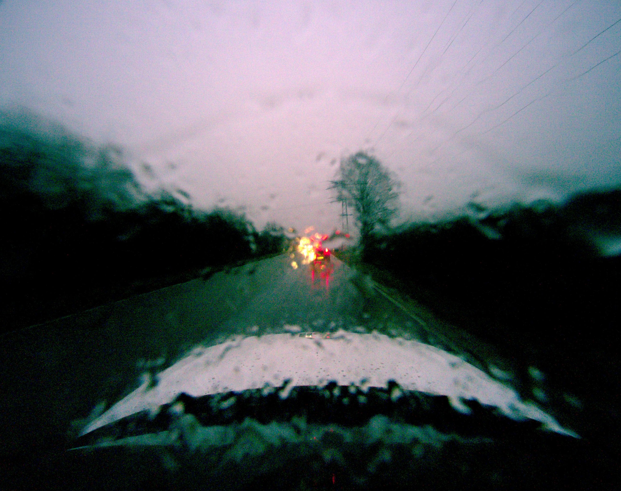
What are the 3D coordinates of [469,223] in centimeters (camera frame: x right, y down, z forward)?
(504, -67, 755)

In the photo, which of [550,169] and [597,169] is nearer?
[597,169]

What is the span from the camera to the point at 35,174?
907cm

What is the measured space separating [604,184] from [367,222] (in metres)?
22.1

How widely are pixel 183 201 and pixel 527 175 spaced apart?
20877 millimetres

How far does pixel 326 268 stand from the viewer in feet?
57.8

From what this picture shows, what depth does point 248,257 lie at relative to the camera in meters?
32.3

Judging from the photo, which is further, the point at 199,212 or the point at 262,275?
the point at 199,212

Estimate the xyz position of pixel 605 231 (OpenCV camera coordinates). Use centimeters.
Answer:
(562, -24, 450)

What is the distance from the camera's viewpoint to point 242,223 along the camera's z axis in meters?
31.4

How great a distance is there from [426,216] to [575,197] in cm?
708

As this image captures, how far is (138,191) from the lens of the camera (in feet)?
49.5

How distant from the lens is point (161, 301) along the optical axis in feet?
22.2

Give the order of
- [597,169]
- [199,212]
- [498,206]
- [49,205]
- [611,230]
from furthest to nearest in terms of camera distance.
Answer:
[199,212], [49,205], [498,206], [597,169], [611,230]

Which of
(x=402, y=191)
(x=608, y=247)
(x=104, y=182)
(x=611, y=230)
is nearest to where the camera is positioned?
(x=611, y=230)

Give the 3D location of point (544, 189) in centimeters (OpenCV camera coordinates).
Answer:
(517, -123, 524)

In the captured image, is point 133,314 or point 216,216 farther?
point 216,216

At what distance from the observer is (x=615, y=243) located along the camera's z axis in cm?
371

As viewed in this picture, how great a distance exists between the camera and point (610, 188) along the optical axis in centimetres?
452

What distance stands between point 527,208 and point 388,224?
18.5m

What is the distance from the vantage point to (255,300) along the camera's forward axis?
21.5ft

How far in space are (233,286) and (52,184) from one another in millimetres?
8993

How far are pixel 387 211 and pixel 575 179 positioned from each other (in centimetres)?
1988
